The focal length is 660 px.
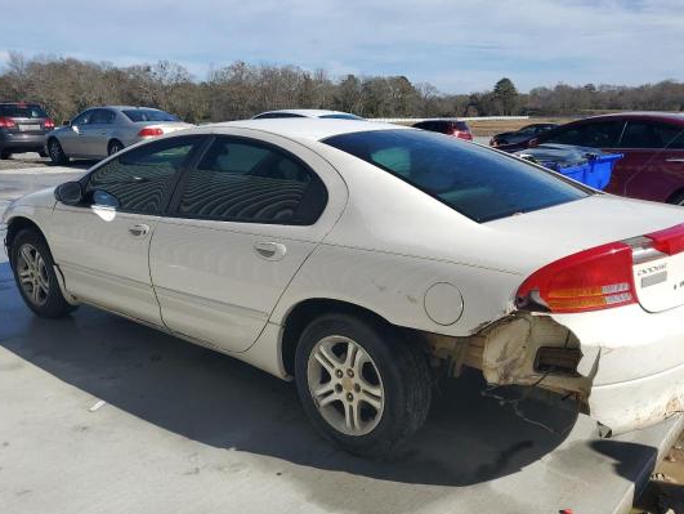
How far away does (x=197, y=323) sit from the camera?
364 cm

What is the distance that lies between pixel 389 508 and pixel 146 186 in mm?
2409

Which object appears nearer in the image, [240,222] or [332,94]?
[240,222]

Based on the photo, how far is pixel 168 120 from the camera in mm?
15730

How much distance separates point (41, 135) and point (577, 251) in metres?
18.7

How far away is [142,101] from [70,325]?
47.6 metres

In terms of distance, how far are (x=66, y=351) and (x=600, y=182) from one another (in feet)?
18.0

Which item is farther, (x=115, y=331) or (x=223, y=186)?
(x=115, y=331)

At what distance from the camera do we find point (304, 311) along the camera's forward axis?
10.4 ft

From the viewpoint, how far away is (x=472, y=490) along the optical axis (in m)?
2.78

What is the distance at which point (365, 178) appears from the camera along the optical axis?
3.04m

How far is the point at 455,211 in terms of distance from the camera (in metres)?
2.81

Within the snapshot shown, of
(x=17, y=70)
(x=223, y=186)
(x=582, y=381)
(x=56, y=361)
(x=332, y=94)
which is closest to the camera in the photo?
(x=582, y=381)

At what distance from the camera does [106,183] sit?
434cm

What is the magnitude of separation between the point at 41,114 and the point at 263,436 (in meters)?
18.0

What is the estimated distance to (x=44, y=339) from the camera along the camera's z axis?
15.2ft

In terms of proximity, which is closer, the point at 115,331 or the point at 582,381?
the point at 582,381

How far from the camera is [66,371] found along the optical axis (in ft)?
13.3

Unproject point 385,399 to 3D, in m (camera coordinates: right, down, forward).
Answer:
(0.19, 0.61, 2.83)

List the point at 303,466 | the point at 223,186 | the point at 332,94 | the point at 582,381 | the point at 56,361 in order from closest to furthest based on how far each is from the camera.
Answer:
the point at 582,381 < the point at 303,466 < the point at 223,186 < the point at 56,361 < the point at 332,94

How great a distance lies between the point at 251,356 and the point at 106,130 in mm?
13891

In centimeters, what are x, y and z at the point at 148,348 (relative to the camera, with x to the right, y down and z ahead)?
(-129, 61, 444)

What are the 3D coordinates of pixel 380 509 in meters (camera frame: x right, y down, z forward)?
(0.16, 1.02, 2.65)
